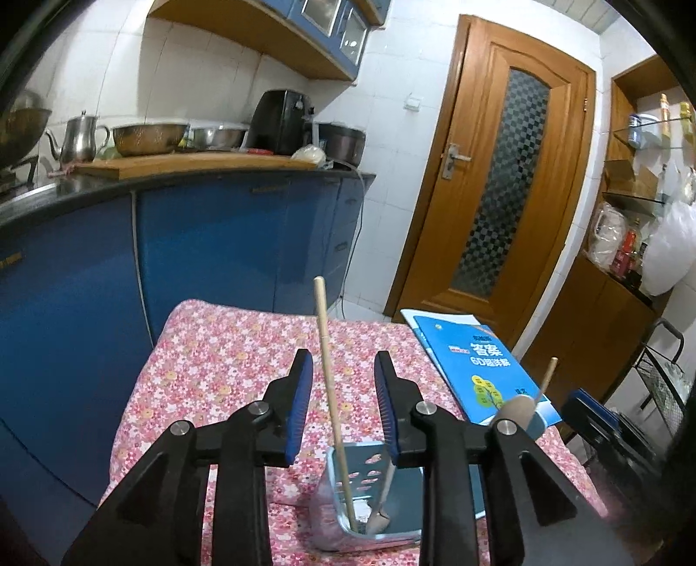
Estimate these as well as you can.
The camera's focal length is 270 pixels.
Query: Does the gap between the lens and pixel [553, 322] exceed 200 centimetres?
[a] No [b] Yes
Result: [a]
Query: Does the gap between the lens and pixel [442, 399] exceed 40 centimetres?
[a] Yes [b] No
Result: [b]
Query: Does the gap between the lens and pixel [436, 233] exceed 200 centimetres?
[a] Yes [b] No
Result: [b]
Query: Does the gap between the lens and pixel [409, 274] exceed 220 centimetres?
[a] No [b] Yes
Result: [a]
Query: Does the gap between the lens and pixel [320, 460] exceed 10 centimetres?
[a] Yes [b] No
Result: [a]
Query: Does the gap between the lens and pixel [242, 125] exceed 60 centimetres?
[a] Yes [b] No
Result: [a]
